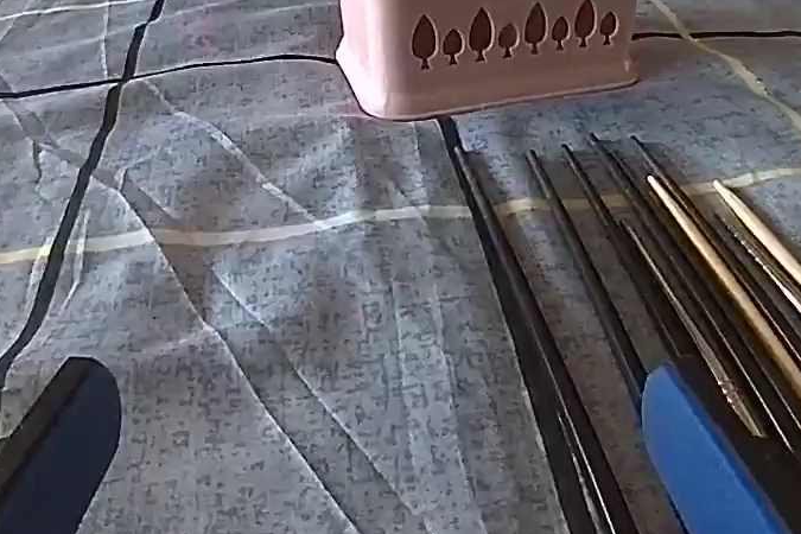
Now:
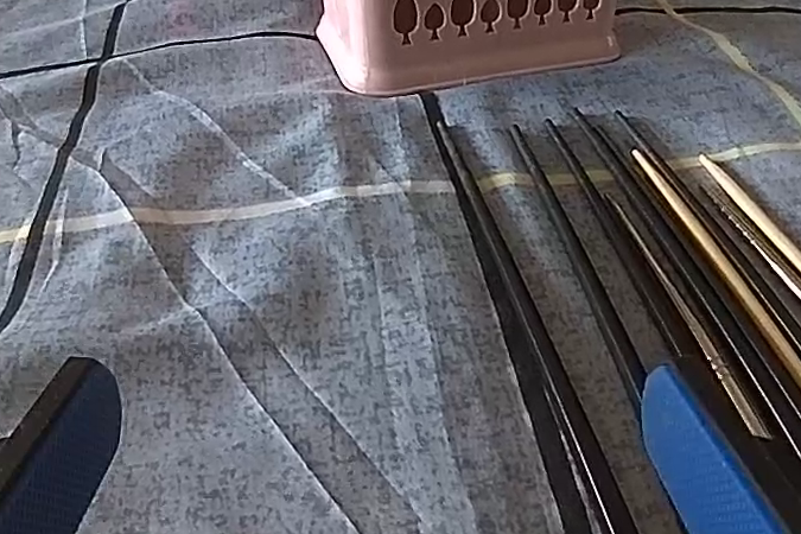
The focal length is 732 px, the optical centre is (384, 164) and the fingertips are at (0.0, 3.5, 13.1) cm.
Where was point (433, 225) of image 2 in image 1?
[450, 249]
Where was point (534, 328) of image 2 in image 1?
[548, 352]
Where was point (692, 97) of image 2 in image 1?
[707, 122]
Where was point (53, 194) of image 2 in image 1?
[75, 213]
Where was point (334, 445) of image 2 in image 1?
[350, 466]
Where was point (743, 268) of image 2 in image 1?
[755, 293]
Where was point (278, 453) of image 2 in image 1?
[295, 473]
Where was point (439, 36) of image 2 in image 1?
[457, 61]
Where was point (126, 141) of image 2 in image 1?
[147, 162]
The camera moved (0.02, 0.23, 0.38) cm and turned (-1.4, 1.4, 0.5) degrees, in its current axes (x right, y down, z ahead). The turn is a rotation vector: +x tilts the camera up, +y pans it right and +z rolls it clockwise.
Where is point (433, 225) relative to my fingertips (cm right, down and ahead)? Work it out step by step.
In image 1: (450, 249)
Lens distortion: small
With the camera's turn undone = (450, 249) rotated by (1.4, -1.4, -0.5) degrees = (433, 230)
Disparity in y = 230 - 225 = 5 px, too small to triangulate
Depth by eye ~ 25.4 cm
Right of the camera = (x - centre x) * depth / focal length = (433 - 384) * 25.4 / 732 = 1.7 cm
Down from the camera = (y - centre y) * depth / focal length = (225 - 164) * 25.4 / 732 = 2.1 cm
From the fingertips = (right, down, depth) - fingertips = (1.7, 2.1, 25.4) - (0.0, 3.5, 13.1) = (1.7, -1.4, 12.3) cm
Is that point where the fingertips would close? no
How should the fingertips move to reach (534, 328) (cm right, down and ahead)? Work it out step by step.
In image 1: (548, 352)
Lens distortion: small
With the camera's turn undone = (548, 352) rotated by (1.4, -1.4, -0.5) degrees = (530, 331)
Disparity in x = 530 - 534 = -4 px, too small to triangulate
Depth by eye ~ 20.9 cm
Right of the camera ~ 4.4 cm
Down from the camera ~ 4.8 cm
From the fingertips = (right, down, depth) - fingertips = (4.4, 4.8, 20.9) - (0.0, 3.5, 13.1) = (4.4, 1.3, 7.8) cm
Is that point where the fingertips would close? no
